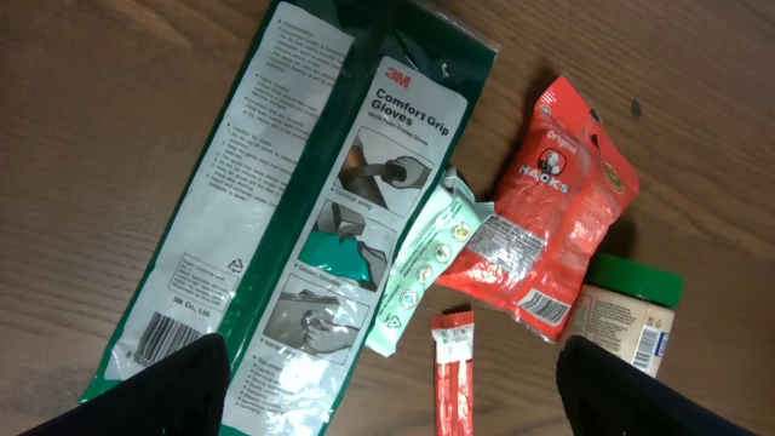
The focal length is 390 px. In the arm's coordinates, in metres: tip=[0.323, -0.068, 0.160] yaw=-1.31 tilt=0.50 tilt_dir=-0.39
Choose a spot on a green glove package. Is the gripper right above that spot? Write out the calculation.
Green glove package: at (343, 119)
Spot straight below the gripper: (313, 261)
Gap right in the picture ≈ 0.019 m
Gap up in the picture ≈ 0.083 m
Picture right, in the arm's axes = (cos(yaw), sin(yaw)) = (cos(-1.31), sin(-1.31)) = (0.258, -0.966)
Picture up, in the arm's axes = (-sin(yaw), cos(yaw)) = (0.966, 0.258)
Move = gap right · picture right + gap up · picture up = 0.019 · (0.258, -0.966) + 0.083 · (0.966, 0.258) = (0.085, 0.003) m
New position = tip + move = (0.323, -0.068) + (0.085, 0.003) = (0.408, -0.065) m
Distance to move = √(0.085² + 0.003²) = 0.085 m
Lined up (within 0.02 m)? 0.085 ≥ 0.02, so no
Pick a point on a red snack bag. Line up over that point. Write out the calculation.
Red snack bag: at (569, 187)
Spot straight below the gripper: (313, 261)
Gap right in the picture ≈ 0.168 m
Gap up in the picture ≈ 0.045 m
Picture right, in the arm's axes = (cos(yaw), sin(yaw)) = (cos(-1.31), sin(-1.31)) = (0.258, -0.966)
Picture up, in the arm's axes = (-sin(yaw), cos(yaw)) = (0.966, 0.258)
Move = gap right · picture right + gap up · picture up = 0.168 · (0.258, -0.966) + 0.045 · (0.966, 0.258) = (0.087, -0.151) m
New position = tip + move = (0.323, -0.068) + (0.087, -0.151) = (0.410, -0.219) m
Distance to move = √(0.087² + (-0.151)²) = 0.174 m
Lined up to begin with (within 0.02 m)? 0.174 ≥ 0.02, so no
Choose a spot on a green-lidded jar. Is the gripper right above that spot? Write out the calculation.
Green-lidded jar: at (631, 292)
Spot straight below the gripper: (313, 261)
Gap right in the picture ≈ 0.214 m
Gap up in the picture ≈ -0.027 m
Picture right, in the arm's axes = (cos(yaw), sin(yaw)) = (cos(-1.31), sin(-1.31)) = (0.258, -0.966)
Picture up, in the arm's axes = (-sin(yaw), cos(yaw)) = (0.966, 0.258)
Move = gap right · picture right + gap up · picture up = 0.214 · (0.258, -0.966) + (-0.027) · (0.966, 0.258) = (0.029, -0.214) m
New position = tip + move = (0.323, -0.068) + (0.029, -0.214) = (0.352, -0.282) m
Distance to move = √(0.029² + (-0.214)²) = 0.216 m
Lined up (within 0.02 m)? 0.216 ≥ 0.02, so no
